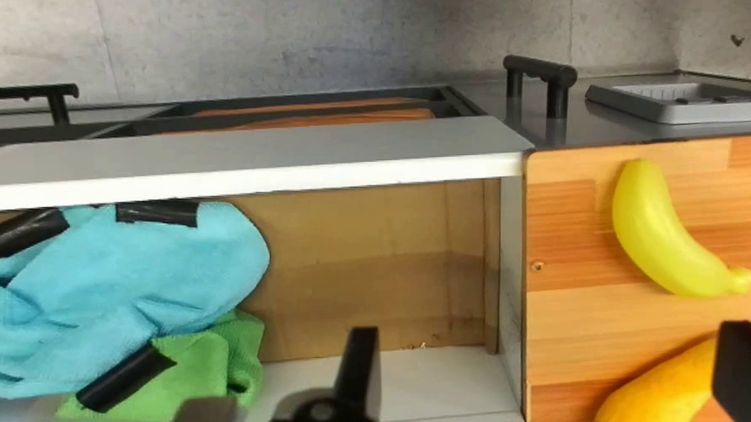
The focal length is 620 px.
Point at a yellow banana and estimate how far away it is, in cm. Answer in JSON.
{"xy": [678, 264], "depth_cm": 31.5}
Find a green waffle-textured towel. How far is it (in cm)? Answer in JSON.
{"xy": [214, 355], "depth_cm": 35.8}
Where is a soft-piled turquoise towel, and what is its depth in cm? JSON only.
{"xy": [38, 317], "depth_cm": 36.0}
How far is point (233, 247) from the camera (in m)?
0.386
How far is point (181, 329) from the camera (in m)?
0.372
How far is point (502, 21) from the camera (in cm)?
84.3
